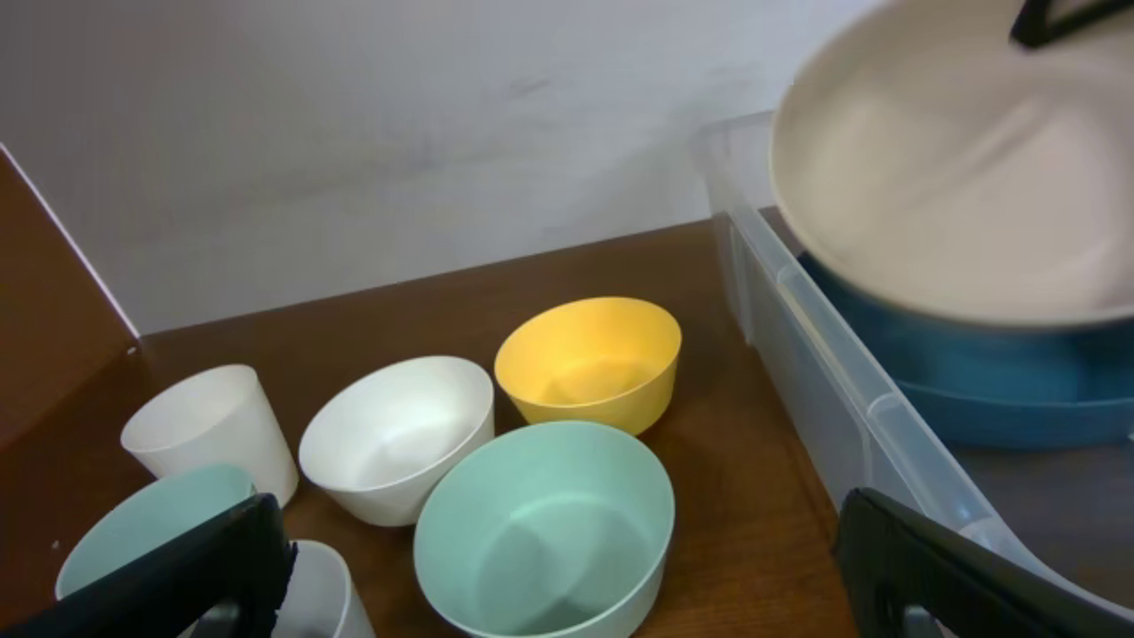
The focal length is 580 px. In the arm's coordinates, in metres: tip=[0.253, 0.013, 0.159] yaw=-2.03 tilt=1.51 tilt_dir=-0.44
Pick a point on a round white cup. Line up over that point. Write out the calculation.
Round white cup: pixel (190, 440)
Where the gripper would land: below the picture
Offset right in the picture: about -0.226 m
Offset up in the picture: about 0.166 m
Picture right, in the arm's axes = (cos(yaw), sin(yaw)) = (cos(-2.03), sin(-2.03)) = (-0.443, -0.896)
Picture up, in the arm's axes = (-sin(yaw), cos(yaw)) = (0.896, -0.443)
Move = offset right * picture right + offset up * picture up = -0.226 * (-0.443, -0.896) + 0.166 * (0.896, -0.443) = (0.249, 0.129) m
New position = tip + move = (0.253, 0.013) + (0.249, 0.129) = (0.502, 0.142) m
Length of the move = sqrt(0.249^2 + 0.129^2) = 0.280 m
Already lined up (within 0.02 m)? 0.280 >= 0.02, so no
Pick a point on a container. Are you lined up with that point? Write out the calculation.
Container: pixel (589, 360)
Where the gripper would land: below the picture
Offset right in the picture: about -0.020 m
Offset up in the picture: about 0.289 m
Picture right, in the arm's axes = (cos(yaw), sin(yaw)) = (cos(-2.03), sin(-2.03)) = (-0.443, -0.896)
Picture up, in the arm's axes = (-sin(yaw), cos(yaw)) = (0.896, -0.443)
Move = offset right * picture right + offset up * picture up = -0.020 * (-0.443, -0.896) + 0.289 * (0.896, -0.443) = (0.268, -0.110) m
New position = tip + move = (0.253, 0.013) + (0.268, -0.110) = (0.521, -0.097) m
Length of the move = sqrt(0.268^2 + (-0.110)^2) = 0.290 m
Lined up (within 0.02 m)? 0.290 >= 0.02, so no
